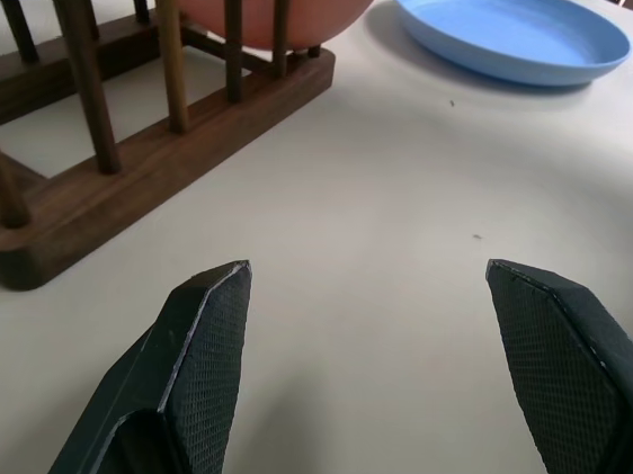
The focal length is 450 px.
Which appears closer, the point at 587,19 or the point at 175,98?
the point at 175,98

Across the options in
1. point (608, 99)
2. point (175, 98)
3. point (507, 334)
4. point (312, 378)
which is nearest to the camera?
point (507, 334)

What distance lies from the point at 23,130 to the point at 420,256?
195mm

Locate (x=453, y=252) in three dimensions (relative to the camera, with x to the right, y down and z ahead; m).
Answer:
(0.059, 0.007, 0.189)

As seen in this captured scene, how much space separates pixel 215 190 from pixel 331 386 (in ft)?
0.347

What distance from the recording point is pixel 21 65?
0.219 m

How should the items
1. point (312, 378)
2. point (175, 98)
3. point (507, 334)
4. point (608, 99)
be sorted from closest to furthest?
1. point (507, 334)
2. point (312, 378)
3. point (175, 98)
4. point (608, 99)

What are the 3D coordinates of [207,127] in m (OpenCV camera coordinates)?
(-0.049, -0.049, 0.201)

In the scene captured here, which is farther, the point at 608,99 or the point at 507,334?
the point at 608,99

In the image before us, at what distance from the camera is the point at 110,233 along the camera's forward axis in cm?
17.2

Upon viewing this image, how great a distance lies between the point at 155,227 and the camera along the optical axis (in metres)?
0.182

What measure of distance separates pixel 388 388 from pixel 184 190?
4.82 inches

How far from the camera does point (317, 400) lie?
5.28 inches

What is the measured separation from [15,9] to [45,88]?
0.037 metres

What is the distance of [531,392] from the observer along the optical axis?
3.23 inches

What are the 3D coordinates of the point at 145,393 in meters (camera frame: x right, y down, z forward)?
(-0.023, 0.021, 0.060)

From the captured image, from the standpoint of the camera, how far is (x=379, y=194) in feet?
0.697

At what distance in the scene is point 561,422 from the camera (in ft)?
0.232

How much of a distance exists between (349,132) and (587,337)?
0.199 m

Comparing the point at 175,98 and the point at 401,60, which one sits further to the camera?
the point at 401,60

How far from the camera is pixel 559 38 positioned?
0.387m

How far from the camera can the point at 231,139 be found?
0.215 metres

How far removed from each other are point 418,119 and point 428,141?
0.076ft
